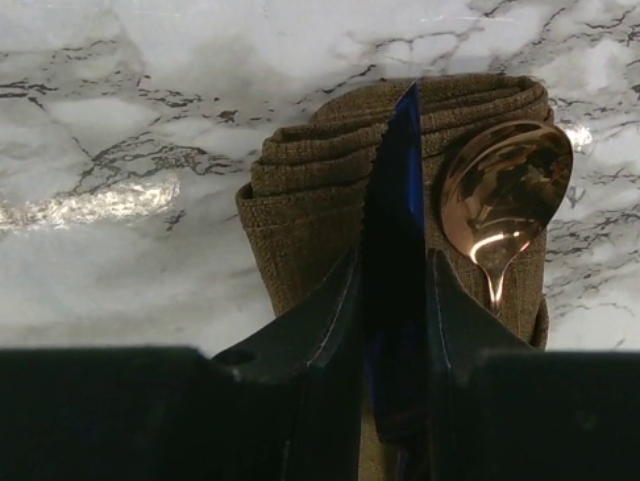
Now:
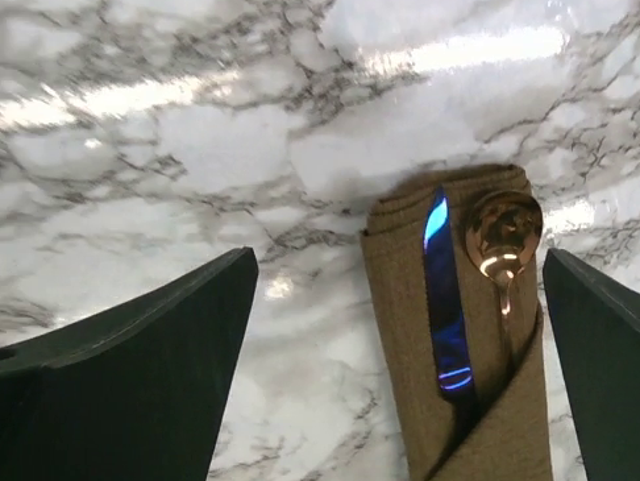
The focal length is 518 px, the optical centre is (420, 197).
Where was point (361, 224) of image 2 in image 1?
[254, 145]
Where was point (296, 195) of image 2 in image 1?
[131, 80]
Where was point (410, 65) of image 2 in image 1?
out of view
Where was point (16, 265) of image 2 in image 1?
out of view
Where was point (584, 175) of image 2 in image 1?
[639, 90]
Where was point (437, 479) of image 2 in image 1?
out of view
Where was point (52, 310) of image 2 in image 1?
out of view
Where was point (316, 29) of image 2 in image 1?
out of view
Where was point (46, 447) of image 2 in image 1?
on the gripper
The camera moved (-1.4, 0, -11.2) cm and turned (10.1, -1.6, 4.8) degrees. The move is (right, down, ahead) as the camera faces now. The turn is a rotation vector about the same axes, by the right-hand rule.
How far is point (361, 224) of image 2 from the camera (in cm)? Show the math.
Same point in image 1: (254, 145)
Lens distortion: small
Without the rotation = (254, 145) rotated by (-10.1, 1.6, -4.8) degrees = (270, 250)
Parallax in x = 270 − 361 = -91 px
Pixels from centre = 270 − 420 = -150 px
Depth = (focal length × move right − pixels from centre × move ahead) / parallax = (518 × (-1.4) − (-150) × (-11.2)) / (-91) = (-725.2 − 1680) / (-91) = -2405.2 / (-91) = 26.4 cm
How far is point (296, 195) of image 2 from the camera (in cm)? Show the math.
Same point in image 1: (131, 80)
Lens distortion: small
Without the rotation = (131, 80) rotated by (-10.1, 1.6, -4.8) degrees = (150, 197)
Parallax in x = 150 − 296 = -146 px
Pixels from centre = 150 − 420 = -270 px
Depth = (focal length × move right − pixels from centre × move ahead) / parallax = (518 × (-1.4) − (-270) × (-11.2)) / (-146) = (-725.2 − 3024) / (-146) = -3749.2 / (-146) = 25.7 cm
